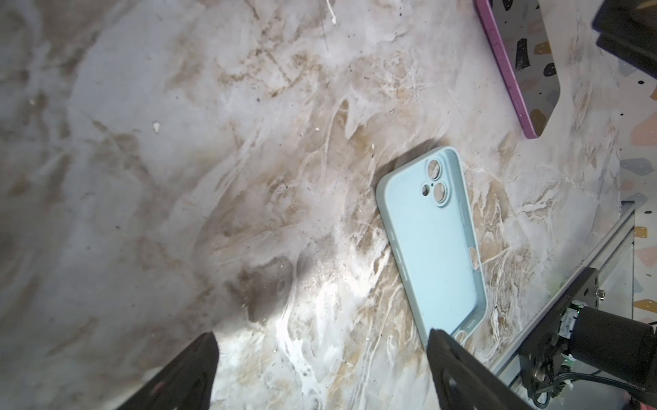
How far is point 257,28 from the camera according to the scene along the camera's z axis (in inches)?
4.49

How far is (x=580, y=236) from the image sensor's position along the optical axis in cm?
31.6

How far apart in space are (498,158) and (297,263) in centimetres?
21.0

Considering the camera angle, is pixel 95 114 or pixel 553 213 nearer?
pixel 95 114

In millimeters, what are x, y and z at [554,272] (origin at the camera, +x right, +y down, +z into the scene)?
(287, 65, 286)

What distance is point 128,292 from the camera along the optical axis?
0.098 meters

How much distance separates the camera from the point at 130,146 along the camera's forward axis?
3.75 inches

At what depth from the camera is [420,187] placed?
169mm

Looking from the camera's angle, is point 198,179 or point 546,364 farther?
point 546,364

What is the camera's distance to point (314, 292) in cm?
13.8

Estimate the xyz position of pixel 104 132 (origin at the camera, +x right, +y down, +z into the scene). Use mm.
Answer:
(-87, -31, 91)

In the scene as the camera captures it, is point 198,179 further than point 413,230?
No

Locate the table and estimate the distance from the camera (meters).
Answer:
(178, 142), 0.103 meters

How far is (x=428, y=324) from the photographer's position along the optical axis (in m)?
0.184

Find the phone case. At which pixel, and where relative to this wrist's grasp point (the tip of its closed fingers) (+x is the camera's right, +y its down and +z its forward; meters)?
(432, 241), offset (0.084, -0.032, 0.084)

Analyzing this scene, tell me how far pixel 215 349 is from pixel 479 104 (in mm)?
248

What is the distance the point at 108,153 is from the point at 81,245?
3.6 cm

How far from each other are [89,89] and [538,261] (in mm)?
392

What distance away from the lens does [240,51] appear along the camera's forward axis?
111mm
